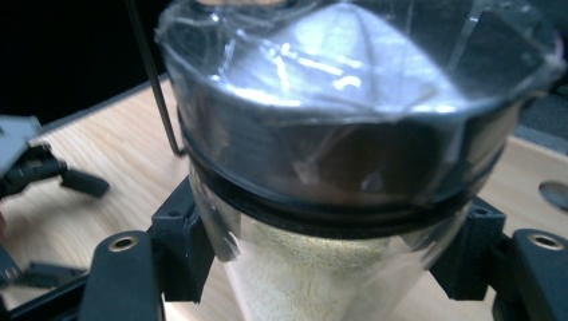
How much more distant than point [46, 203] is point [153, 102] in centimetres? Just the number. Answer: 13.3
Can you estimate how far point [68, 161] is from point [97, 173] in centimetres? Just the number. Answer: 4.5
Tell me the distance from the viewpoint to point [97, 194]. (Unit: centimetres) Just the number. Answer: 29.0
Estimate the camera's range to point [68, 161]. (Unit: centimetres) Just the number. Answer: 33.4
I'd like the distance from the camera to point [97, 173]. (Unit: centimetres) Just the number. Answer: 32.1
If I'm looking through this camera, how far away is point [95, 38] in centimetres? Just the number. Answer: 88.4
